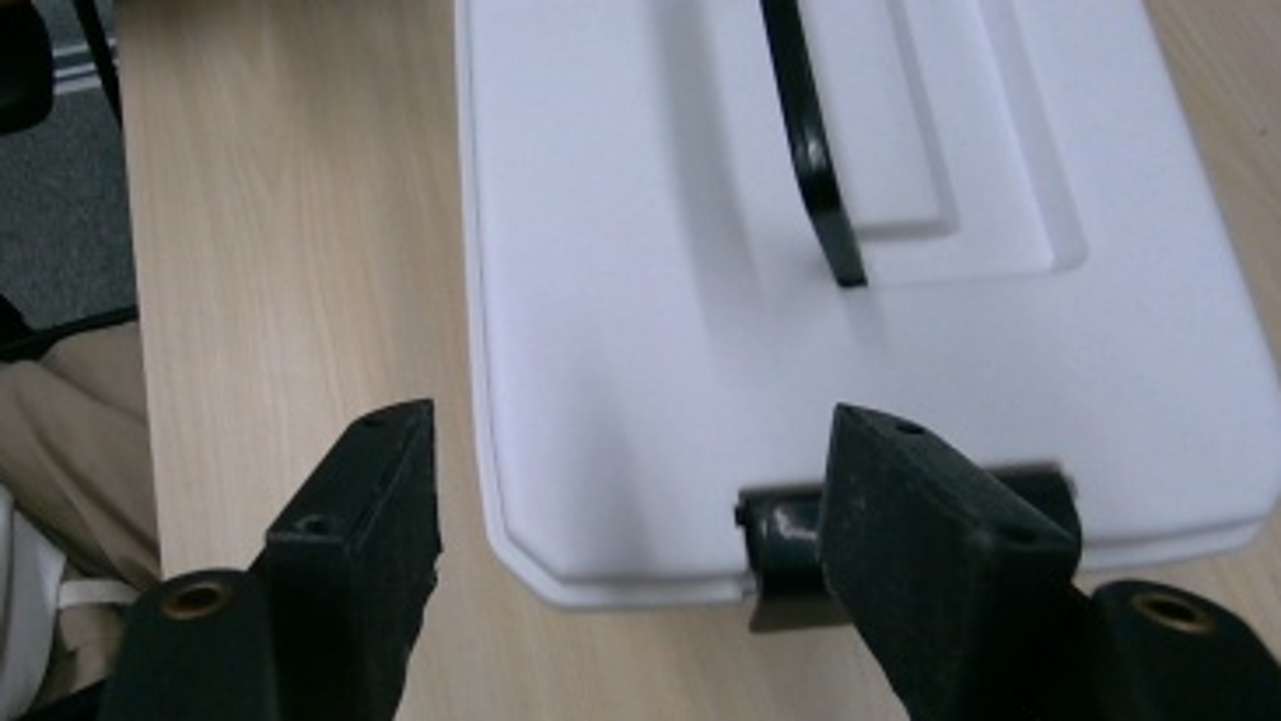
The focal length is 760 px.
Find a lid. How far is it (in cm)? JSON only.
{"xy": [638, 264], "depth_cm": 17.7}
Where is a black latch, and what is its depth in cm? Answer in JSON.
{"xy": [785, 526], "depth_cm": 15.9}
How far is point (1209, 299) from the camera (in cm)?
17.3
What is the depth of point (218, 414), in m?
0.328
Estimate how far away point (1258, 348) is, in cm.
16.8
